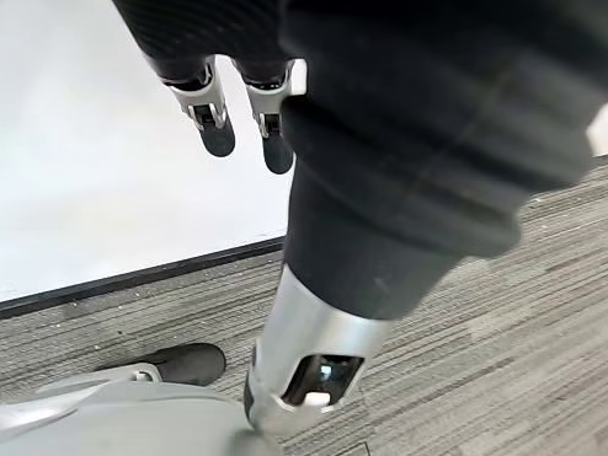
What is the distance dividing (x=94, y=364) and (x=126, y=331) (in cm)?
5.4

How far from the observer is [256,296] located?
1.889 ft

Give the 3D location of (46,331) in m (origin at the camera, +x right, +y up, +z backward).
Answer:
(-0.325, -0.130, -0.475)

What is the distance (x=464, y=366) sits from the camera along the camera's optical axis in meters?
0.668

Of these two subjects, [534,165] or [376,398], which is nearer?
[534,165]

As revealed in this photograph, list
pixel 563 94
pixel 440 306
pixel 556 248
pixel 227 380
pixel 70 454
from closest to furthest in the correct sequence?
pixel 563 94 < pixel 70 454 < pixel 227 380 < pixel 440 306 < pixel 556 248

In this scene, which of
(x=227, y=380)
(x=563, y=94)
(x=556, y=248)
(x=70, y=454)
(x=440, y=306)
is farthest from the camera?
(x=556, y=248)

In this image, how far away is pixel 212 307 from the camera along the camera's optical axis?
55.1 centimetres

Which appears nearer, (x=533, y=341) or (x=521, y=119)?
(x=521, y=119)

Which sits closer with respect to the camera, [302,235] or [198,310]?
[302,235]

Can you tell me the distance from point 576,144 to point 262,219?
49.0 cm

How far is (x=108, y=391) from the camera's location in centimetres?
18.7

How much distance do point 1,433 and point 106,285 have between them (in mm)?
381

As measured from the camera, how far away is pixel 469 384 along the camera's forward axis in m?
0.663

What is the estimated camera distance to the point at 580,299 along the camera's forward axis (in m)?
0.813

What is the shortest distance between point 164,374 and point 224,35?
1.583 feet

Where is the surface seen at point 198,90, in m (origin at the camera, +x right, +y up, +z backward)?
(-0.036, 0.047, -0.137)

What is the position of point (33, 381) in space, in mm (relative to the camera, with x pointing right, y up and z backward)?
(-330, -188, -456)

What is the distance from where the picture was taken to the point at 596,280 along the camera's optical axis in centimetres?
84.5

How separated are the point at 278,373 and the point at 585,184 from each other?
1055 mm

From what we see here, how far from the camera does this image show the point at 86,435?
0.143m

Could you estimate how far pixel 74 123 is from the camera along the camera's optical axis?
272 mm

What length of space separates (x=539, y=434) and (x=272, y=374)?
83.4 centimetres
